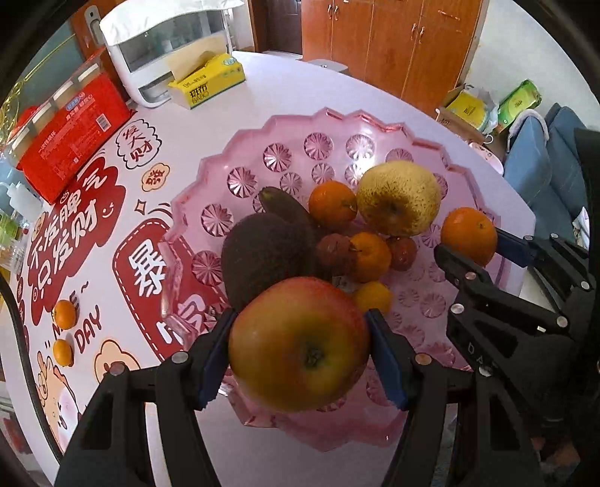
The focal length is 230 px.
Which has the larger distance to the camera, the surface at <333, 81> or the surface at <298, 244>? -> the surface at <333, 81>
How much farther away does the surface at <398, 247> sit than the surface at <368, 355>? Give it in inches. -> 3.3 in
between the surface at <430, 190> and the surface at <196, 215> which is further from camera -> the surface at <196, 215>
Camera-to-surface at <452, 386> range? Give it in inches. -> 2.3 in
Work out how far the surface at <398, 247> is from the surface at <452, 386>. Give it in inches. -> 5.3 in
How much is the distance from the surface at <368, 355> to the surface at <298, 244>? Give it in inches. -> 3.5 in
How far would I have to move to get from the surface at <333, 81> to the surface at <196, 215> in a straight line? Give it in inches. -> 15.3 in
